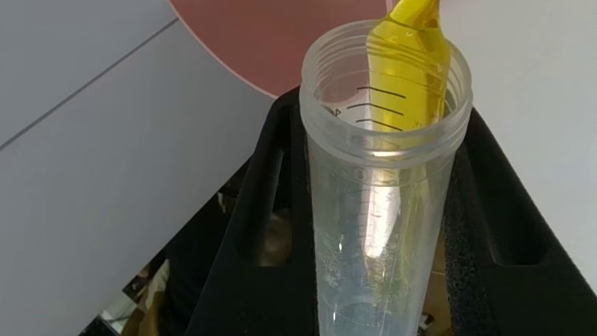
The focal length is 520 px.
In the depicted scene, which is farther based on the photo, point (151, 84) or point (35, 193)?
point (151, 84)

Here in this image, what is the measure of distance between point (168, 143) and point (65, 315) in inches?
8.61

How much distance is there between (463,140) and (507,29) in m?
0.178

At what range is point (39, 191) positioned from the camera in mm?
430

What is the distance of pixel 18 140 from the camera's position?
0.375 m

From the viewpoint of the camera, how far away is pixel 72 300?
587 millimetres

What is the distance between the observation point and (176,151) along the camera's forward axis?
59.8cm

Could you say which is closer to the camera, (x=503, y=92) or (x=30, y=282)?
(x=503, y=92)

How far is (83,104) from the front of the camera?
409 millimetres

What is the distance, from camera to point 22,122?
367 mm

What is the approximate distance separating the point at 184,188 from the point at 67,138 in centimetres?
26.5

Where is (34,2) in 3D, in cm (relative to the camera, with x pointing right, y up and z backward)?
(-15.8, 10.0, -31.2)

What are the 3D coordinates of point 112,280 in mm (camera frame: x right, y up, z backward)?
(-223, -134, -654)

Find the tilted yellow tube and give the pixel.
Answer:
(382,175)

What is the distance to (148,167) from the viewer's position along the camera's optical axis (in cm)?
56.1

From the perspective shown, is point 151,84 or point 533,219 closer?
point 533,219

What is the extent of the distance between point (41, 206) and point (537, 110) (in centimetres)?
38.5

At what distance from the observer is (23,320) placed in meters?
0.517
